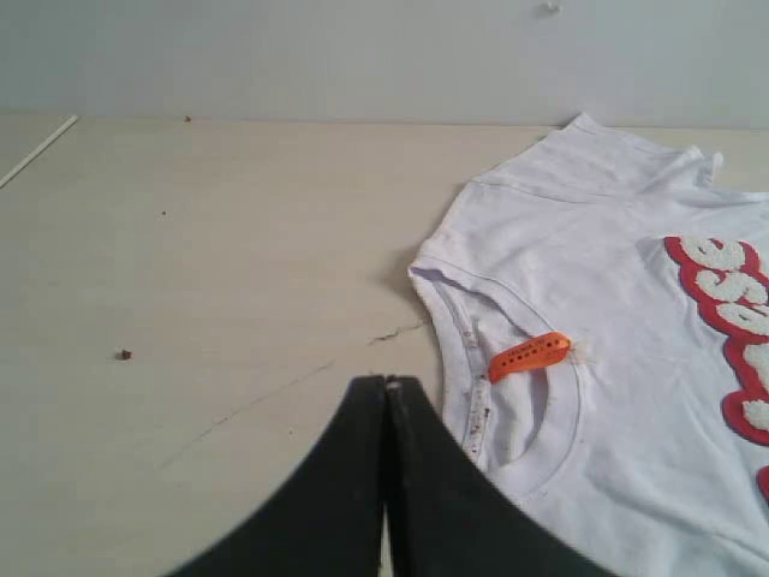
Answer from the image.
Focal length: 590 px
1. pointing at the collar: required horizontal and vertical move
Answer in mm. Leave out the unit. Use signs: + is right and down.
99, 126
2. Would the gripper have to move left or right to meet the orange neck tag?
right
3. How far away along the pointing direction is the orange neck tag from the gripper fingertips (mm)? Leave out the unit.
206
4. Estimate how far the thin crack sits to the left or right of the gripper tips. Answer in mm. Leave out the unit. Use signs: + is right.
8
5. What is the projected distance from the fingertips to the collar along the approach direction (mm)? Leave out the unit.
176
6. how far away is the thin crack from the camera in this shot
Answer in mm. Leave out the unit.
388
